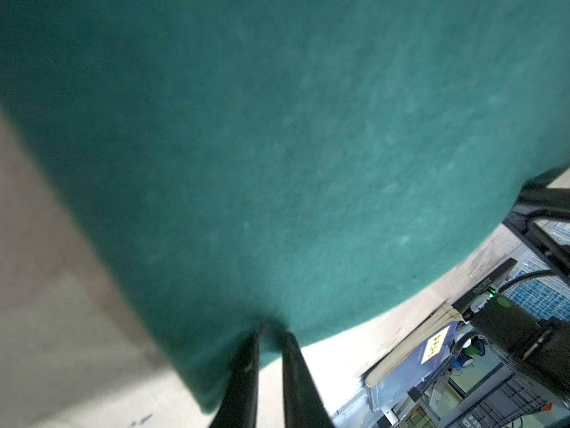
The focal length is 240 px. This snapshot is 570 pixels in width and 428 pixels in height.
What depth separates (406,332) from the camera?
0.269m

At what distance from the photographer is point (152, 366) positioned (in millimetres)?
76

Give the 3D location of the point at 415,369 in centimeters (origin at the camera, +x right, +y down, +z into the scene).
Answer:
(18.1, 20.2, 35.0)

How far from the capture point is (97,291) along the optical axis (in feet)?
0.173

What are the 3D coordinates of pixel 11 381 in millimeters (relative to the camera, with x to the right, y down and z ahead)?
(-64, 37, 53)

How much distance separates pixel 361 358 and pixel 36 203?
0.805 feet

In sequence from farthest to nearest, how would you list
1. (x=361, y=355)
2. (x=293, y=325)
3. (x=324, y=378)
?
(x=361, y=355), (x=324, y=378), (x=293, y=325)

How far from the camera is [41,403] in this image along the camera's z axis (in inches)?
2.41

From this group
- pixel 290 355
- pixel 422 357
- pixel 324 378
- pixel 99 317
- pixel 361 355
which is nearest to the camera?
pixel 99 317

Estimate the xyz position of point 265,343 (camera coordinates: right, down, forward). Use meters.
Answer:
(-0.009, 0.051, 0.103)

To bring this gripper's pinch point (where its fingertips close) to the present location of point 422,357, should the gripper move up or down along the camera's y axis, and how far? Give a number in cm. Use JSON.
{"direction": "down", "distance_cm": 12.8}

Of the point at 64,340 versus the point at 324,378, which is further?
the point at 324,378

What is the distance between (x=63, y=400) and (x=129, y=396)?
19mm

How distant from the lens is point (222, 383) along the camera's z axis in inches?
4.04

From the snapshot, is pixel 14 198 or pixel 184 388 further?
pixel 184 388

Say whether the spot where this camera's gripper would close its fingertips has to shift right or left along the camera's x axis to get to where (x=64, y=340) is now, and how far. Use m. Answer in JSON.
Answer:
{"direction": "left", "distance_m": 0.046}

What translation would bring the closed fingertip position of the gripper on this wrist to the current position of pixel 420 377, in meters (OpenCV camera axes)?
(0.220, 0.194, 0.304)

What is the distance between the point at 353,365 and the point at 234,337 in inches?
6.88

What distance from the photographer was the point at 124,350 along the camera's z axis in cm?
6.7

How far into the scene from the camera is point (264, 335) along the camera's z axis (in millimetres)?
99

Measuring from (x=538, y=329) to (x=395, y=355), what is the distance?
201 millimetres

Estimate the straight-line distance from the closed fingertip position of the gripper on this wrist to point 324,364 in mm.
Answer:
97

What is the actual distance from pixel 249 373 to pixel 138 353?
3.4 centimetres

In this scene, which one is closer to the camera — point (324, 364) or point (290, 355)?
point (290, 355)

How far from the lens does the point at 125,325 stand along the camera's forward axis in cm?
6.2

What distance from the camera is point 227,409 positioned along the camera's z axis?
61 millimetres
